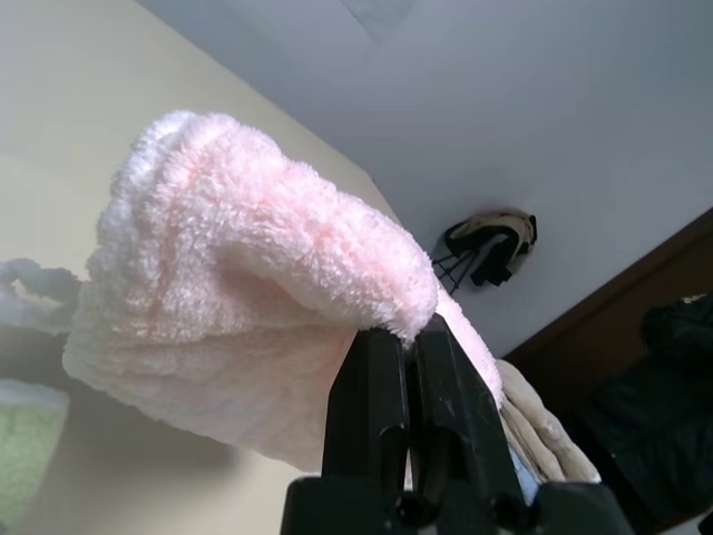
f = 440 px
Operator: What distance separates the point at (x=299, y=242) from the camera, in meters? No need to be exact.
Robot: 0.10 m
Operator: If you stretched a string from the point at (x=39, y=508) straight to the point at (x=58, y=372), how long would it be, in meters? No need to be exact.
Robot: 0.07 m
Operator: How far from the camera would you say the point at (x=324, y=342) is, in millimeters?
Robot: 116 mm
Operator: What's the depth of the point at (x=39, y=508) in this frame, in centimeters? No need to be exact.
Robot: 18 cm
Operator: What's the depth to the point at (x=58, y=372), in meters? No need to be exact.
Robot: 0.23 m
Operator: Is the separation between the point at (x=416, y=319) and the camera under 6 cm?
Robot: no
